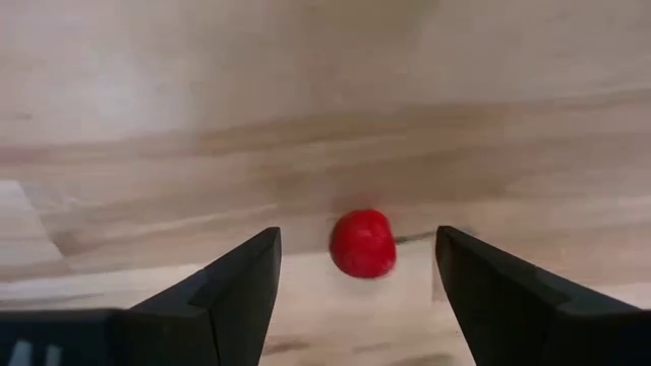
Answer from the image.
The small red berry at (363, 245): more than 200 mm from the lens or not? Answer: No.
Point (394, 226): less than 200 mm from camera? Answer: Yes.
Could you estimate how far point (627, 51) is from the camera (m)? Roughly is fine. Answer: 0.10 m.
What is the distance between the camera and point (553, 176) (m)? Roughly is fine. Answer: 0.11 m.
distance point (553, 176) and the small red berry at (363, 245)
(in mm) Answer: 72 mm.
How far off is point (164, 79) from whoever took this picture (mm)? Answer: 98 mm.
